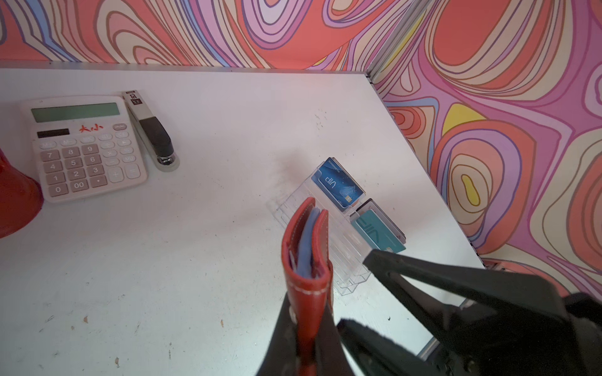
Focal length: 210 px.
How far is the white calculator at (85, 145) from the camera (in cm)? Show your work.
Real size ≈ 14.8 cm
Edge pixels: (73, 96), (97, 193)
Size in the image = √((97 - 73)² + (193 - 96)²) = 100 px
Depth = focal length × real size / size in the image = 210 × 14.8 / 100 = 31.1 cm
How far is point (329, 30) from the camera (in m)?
0.605
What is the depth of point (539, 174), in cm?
50.2
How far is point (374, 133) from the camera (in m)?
0.649
